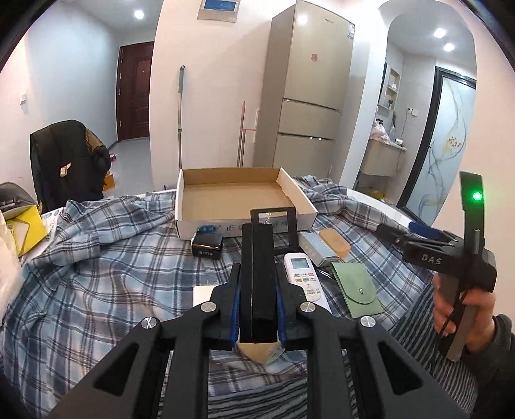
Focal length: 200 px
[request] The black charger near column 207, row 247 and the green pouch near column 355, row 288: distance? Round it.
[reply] 8 in
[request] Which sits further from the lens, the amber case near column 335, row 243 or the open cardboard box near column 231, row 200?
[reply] the open cardboard box
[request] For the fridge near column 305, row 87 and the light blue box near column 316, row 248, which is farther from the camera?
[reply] the fridge
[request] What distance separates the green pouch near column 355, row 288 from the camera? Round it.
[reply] 10 in
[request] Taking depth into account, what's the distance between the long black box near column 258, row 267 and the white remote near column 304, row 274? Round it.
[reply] 7 in
